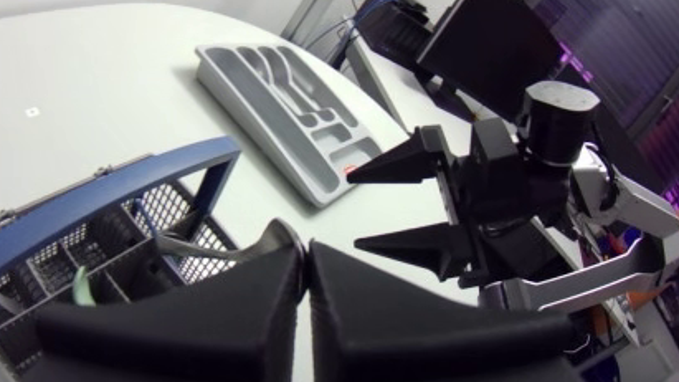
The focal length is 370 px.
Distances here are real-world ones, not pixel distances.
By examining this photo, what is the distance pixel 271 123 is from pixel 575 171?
515 millimetres

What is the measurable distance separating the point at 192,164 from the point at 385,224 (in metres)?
0.51

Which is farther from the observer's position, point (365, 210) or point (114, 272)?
point (365, 210)

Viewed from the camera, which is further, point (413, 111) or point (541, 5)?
point (541, 5)

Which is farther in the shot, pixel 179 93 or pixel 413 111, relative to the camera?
pixel 413 111

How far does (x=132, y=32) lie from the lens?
23.79 inches

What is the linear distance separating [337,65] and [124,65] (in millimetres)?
1189

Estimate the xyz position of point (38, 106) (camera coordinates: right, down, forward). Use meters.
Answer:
(-0.409, -0.107, 0.381)

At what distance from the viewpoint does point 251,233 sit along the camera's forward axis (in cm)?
49.1

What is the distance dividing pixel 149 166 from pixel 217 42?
0.68 meters

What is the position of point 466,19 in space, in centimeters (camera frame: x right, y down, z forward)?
(45.7, -58.4, 115.5)

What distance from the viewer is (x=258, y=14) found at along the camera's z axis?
118.0cm

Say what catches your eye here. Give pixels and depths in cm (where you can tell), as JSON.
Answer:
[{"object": "basket", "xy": [38, 242], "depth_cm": 12.9}, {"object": "organizer", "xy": [286, 91]}]

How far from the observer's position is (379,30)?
4.404 feet

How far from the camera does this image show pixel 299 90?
774 mm

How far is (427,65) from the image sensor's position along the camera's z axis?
1261mm

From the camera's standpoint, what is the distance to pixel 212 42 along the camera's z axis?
2.459ft

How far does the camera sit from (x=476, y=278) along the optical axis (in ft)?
0.89
